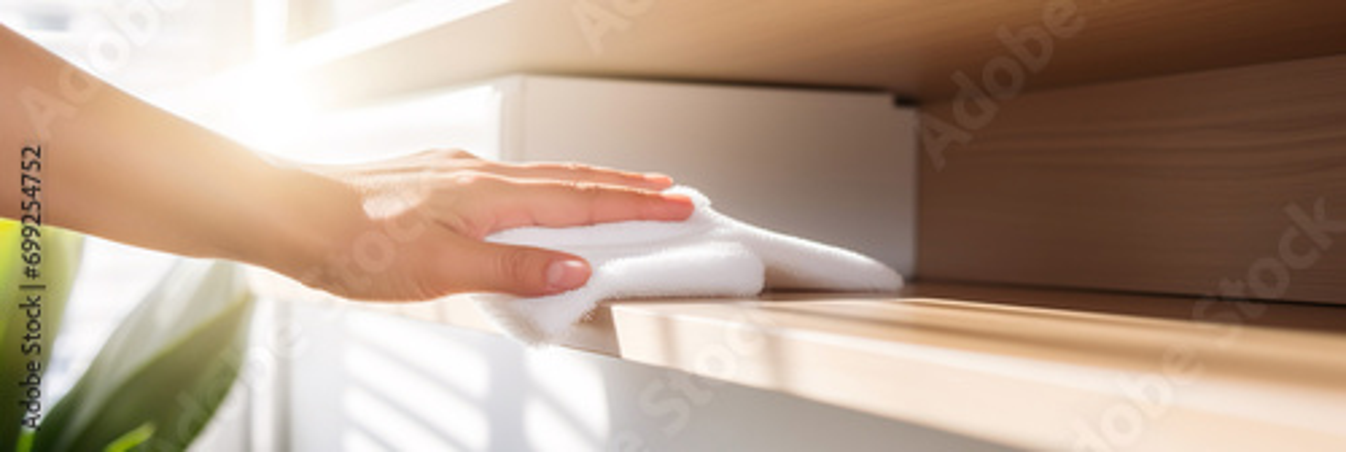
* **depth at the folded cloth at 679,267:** 33.3 inches
